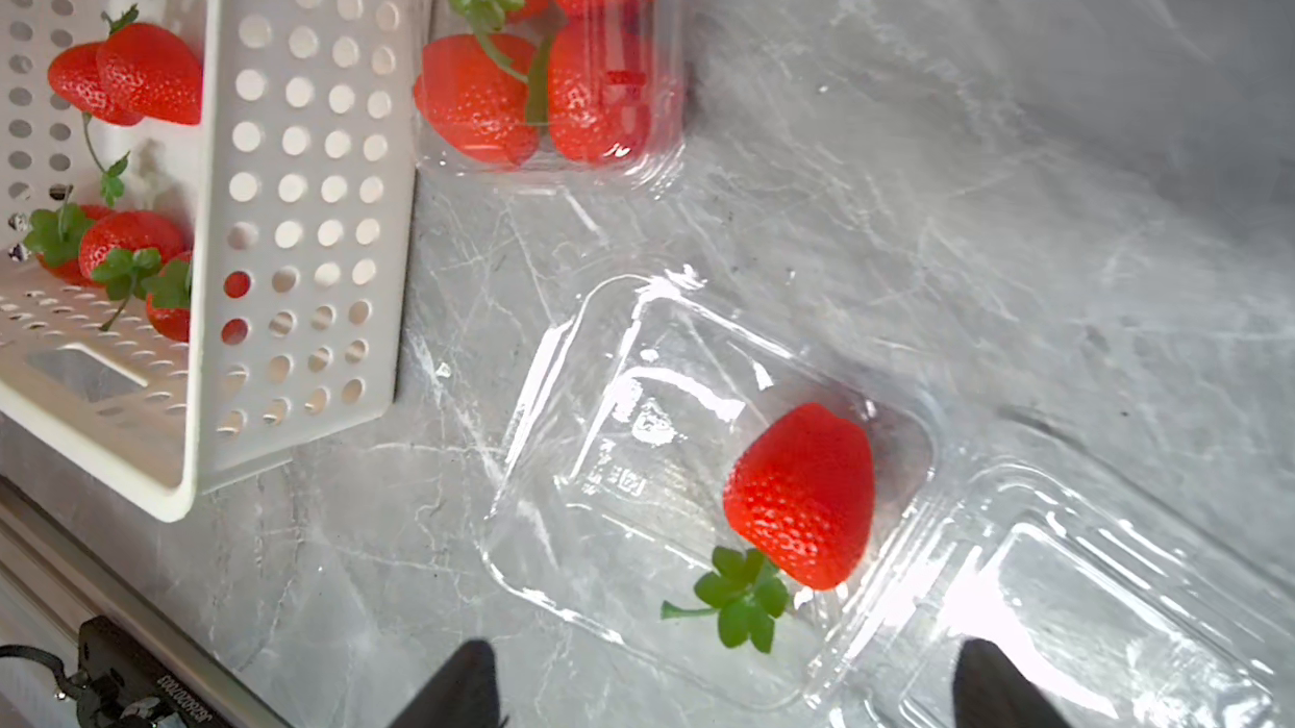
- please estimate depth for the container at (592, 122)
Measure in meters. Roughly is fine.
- 0.20 meters
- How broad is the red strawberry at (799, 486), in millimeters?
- 37 millimeters
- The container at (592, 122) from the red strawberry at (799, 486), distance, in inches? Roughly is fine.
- 4 inches
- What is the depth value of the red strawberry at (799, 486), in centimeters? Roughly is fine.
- 18 centimeters
